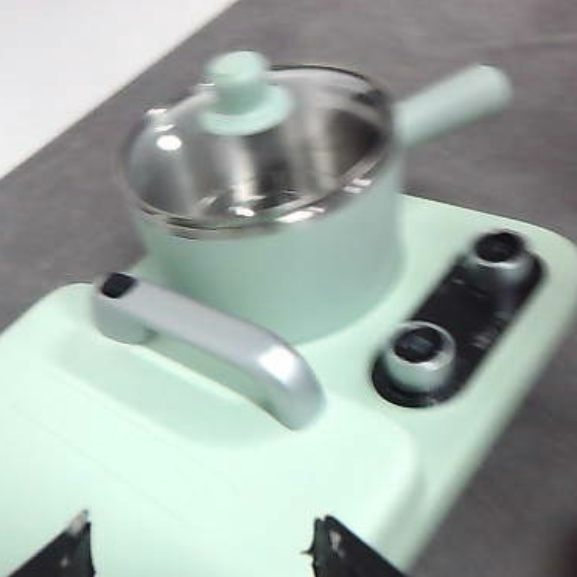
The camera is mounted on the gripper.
distance from fingertips to the knob at pixel (420, 349)?
Answer: The Euclidean distance from the gripper fingertips to the knob at pixel (420, 349) is 24.8 cm.
